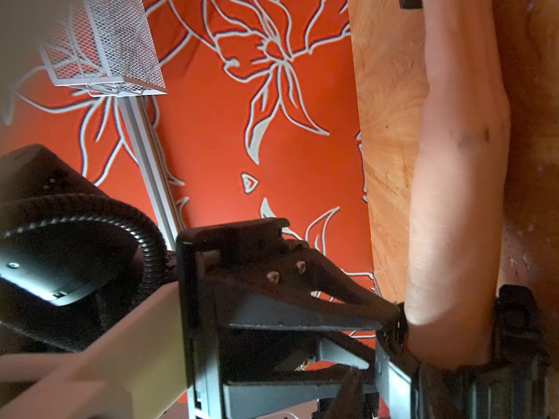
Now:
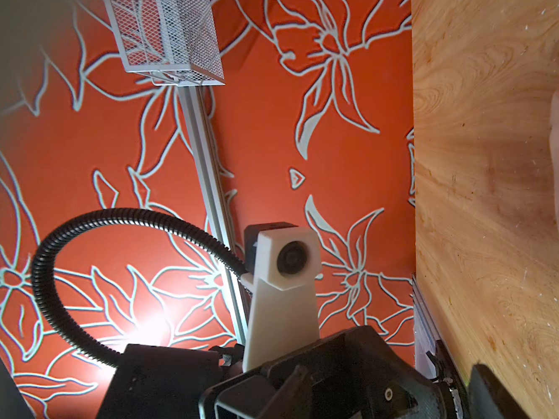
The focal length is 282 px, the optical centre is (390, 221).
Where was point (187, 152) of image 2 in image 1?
[132, 161]
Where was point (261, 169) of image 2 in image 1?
[212, 175]
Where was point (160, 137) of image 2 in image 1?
[102, 148]
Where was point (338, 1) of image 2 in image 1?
[278, 8]
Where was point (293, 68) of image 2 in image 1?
[237, 75]
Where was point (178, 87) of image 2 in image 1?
[118, 98]
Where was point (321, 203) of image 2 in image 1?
[276, 205]
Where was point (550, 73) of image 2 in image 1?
[425, 84]
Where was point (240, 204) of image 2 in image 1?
[192, 211]
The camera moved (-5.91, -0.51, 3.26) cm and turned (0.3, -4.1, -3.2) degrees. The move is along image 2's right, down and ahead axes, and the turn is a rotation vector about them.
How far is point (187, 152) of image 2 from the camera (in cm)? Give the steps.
Same point in image 1: (132, 161)
Lens distortion: small
Corrected for the turn = (132, 161) rotated by (-0.3, 4.1, 3.2) degrees = (170, 153)
Disparity in x = 170 - 187 = -17 px
Pixels from centre = 170 - 390 = -220 px
Depth = (focal length * move right - pixels from centre * move ahead) / disparity = (282 * (-5.91) - (-220) * 3.26) / (-17) = (-1666.62 - (-717.2)) / (-17) = -949.42 / (-17) = 55.8 cm
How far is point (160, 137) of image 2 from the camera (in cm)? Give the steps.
Same point in image 1: (102, 148)
Lens distortion: small, but non-square pixels can throw off triangulation
Depth by eye: about 55.7 cm
